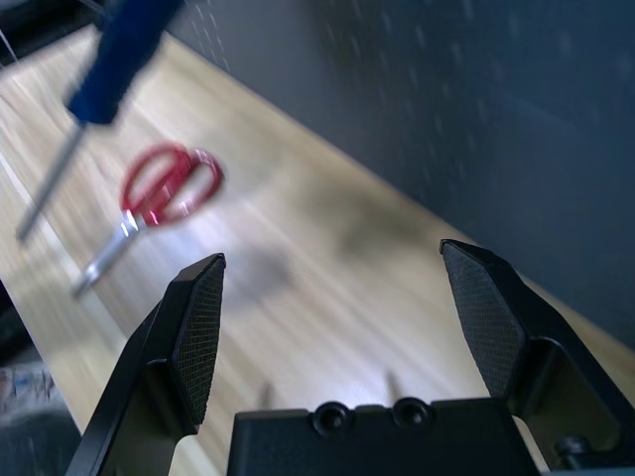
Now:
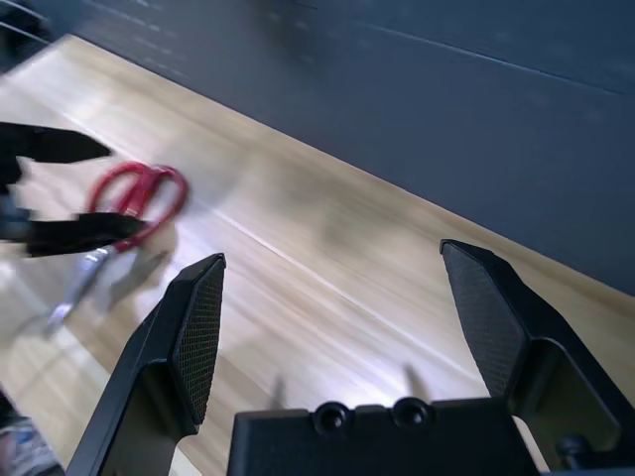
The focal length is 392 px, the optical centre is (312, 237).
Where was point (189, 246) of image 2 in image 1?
[216, 233]
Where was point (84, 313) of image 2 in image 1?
[113, 282]
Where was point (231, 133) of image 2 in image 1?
[269, 128]
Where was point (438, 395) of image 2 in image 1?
hidden
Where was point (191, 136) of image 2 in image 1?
[231, 126]
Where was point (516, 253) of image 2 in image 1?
hidden
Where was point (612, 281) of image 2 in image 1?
[613, 329]
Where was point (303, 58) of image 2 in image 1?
[348, 72]
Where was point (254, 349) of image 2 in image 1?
[263, 339]
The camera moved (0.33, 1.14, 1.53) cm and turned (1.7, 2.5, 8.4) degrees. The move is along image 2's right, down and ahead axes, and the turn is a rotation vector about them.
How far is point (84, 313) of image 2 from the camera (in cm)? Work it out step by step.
In image 1: (113, 282)
Lens distortion: small
Corrected for the turn = (113, 282) rotated by (-1.7, -2.5, -8.4) degrees = (100, 326)
Parallax in x = 100 - 84 = 16 px
Pixels from centre = 100 - 312 = -212 px
Depth = (focal length * move right - pixels from centre * move ahead) / parallax = (392 * 0.33 - (-212) * 1.53) / 16 = (129.36 - (-324.36)) / 16 = 453.72 / 16 = 28.4 cm
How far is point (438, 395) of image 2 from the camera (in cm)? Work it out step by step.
In image 1: hidden, so can't triangulate
Estimated depth: about 22.8 cm
